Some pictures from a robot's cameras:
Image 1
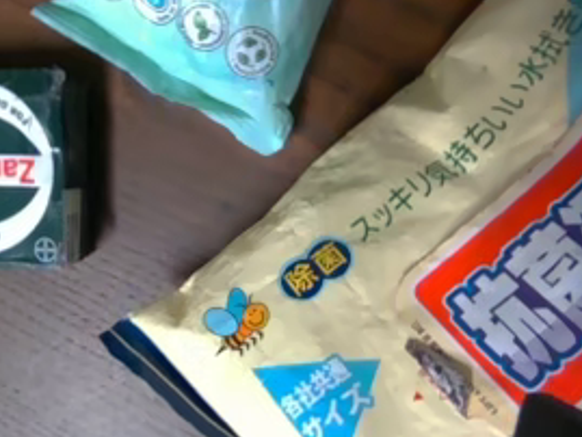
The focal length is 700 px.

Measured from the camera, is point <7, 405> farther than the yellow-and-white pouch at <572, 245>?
Yes.

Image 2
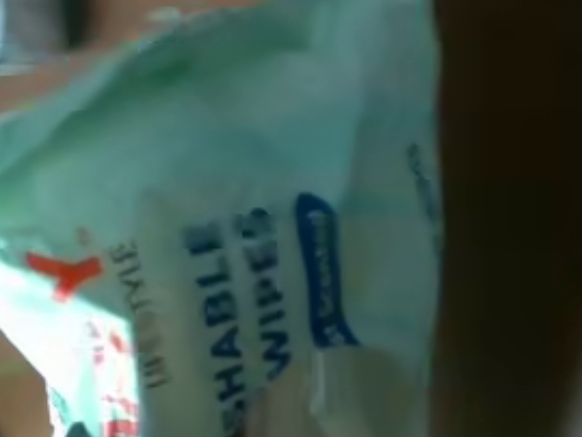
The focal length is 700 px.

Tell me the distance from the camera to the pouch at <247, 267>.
3.0 in.

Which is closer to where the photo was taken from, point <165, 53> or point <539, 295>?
Point <165, 53>.

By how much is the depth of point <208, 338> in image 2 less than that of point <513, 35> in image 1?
4.6 in.

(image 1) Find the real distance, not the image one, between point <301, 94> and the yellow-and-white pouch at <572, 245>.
3.6 in.

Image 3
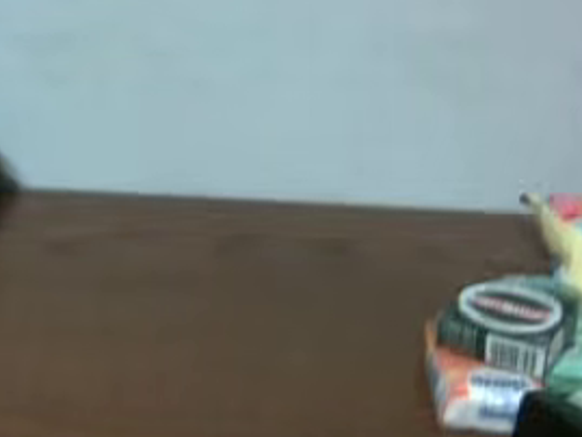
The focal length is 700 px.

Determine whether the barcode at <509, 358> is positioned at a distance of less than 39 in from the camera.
Yes.

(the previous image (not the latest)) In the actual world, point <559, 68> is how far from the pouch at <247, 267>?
2.0 in.

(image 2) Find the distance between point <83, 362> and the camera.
2.9 in.

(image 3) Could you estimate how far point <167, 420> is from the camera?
15.7 in.

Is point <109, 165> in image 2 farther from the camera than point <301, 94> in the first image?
No.

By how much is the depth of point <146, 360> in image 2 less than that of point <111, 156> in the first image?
6.3 in.

